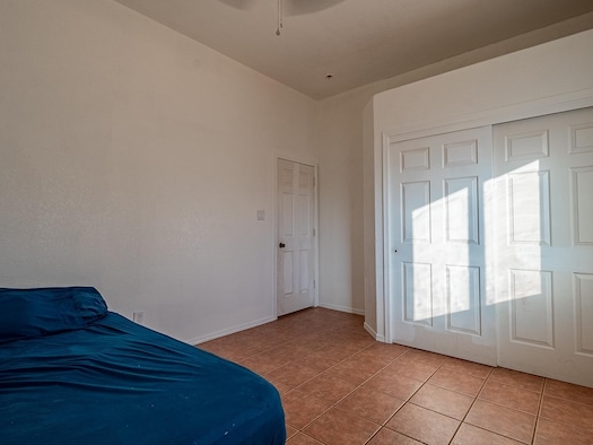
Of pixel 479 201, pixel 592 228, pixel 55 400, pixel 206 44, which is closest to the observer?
pixel 55 400

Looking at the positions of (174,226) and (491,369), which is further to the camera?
(174,226)

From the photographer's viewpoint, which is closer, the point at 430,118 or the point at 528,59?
the point at 528,59

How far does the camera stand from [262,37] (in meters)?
3.19

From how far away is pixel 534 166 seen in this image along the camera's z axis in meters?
2.43

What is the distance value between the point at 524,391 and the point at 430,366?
66 cm

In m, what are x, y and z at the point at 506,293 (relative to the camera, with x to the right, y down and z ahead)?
(1.75, 0.58, 2.57)

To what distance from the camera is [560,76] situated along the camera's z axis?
2.27 meters

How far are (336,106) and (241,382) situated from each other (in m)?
4.08

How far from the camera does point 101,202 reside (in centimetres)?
266

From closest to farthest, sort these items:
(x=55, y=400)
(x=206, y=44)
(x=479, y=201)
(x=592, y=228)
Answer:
(x=55, y=400)
(x=592, y=228)
(x=479, y=201)
(x=206, y=44)

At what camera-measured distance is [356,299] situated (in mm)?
4303

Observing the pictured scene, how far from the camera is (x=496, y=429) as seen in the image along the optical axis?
181cm

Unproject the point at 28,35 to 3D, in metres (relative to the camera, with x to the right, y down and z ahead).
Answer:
(-1.91, -1.34, 2.32)

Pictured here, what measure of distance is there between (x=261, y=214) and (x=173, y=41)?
6.57 ft

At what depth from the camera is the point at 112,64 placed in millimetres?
2719

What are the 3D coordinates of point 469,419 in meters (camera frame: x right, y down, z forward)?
(1.06, 1.20, 1.91)

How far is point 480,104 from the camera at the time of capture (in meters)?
2.63

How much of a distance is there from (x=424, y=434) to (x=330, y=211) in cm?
311

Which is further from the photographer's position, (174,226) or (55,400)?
(174,226)

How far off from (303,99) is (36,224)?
3456 millimetres

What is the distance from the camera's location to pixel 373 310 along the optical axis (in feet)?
11.3

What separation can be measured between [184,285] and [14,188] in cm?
150
